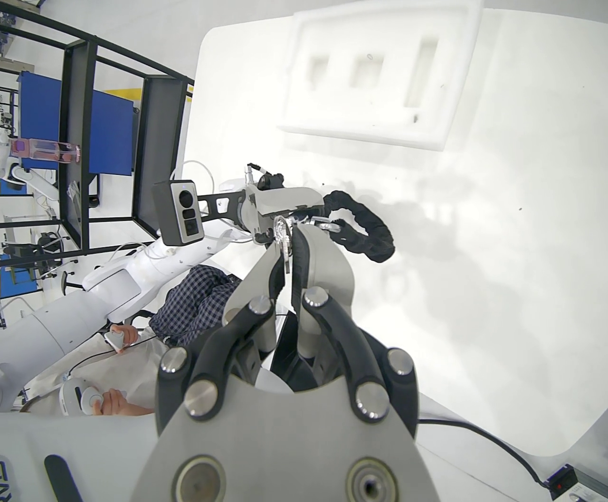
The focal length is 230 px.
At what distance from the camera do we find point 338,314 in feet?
0.258

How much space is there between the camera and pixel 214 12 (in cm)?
138.9

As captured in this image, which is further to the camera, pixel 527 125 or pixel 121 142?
pixel 121 142

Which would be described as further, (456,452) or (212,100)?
(456,452)

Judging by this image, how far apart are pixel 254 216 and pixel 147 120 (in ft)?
4.197

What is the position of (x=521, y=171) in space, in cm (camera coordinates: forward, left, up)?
(28.9, -31.5, 9.6)

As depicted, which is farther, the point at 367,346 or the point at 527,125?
the point at 527,125

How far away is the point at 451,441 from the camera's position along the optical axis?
91.3 centimetres

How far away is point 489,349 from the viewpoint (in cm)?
32.9

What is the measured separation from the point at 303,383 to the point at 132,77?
2528 millimetres

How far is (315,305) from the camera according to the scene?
0.277 feet

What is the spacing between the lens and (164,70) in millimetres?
847

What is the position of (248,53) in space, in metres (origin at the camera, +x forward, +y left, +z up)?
(0.508, 0.106, 0.433)

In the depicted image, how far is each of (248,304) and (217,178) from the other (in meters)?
0.592

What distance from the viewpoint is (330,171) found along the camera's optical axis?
1.445ft

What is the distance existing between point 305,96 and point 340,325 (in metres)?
0.455

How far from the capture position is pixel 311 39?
395 millimetres

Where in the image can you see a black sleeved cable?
(372, 227)
